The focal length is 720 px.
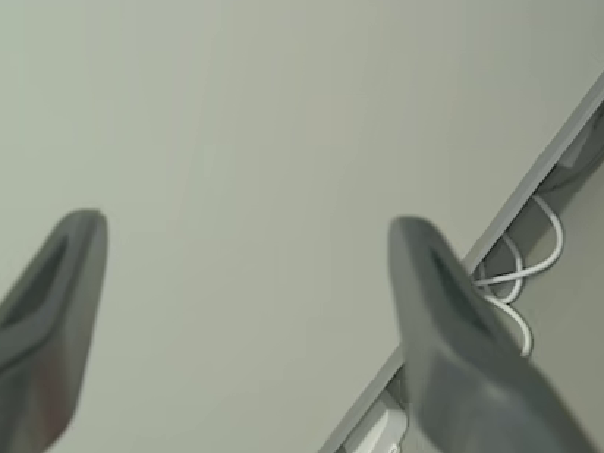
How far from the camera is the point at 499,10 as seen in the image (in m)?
0.694

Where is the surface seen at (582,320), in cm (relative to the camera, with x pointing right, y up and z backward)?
(28.5, -9.5, -75.3)

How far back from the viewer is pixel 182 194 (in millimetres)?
750

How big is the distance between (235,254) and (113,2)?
0.983 feet

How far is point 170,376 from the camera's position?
0.874 meters

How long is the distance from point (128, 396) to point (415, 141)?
0.467 meters

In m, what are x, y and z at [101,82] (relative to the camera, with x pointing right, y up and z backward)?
(-0.195, 0.140, -0.680)

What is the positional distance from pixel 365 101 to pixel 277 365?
0.351 meters

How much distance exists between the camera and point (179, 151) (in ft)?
2.384

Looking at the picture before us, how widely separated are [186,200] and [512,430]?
2.288ft

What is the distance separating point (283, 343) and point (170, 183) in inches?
9.89

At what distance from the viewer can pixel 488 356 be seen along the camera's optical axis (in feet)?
0.265

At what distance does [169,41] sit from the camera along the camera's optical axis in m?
0.667

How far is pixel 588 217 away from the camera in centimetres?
80.0

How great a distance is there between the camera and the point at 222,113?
0.711 metres

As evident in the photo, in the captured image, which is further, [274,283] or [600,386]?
[274,283]

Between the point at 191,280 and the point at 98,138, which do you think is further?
the point at 191,280

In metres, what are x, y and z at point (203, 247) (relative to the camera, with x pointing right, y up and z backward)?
(-0.111, -0.022, -0.787)

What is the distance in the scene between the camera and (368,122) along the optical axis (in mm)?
736

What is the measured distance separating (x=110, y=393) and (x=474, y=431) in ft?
2.815
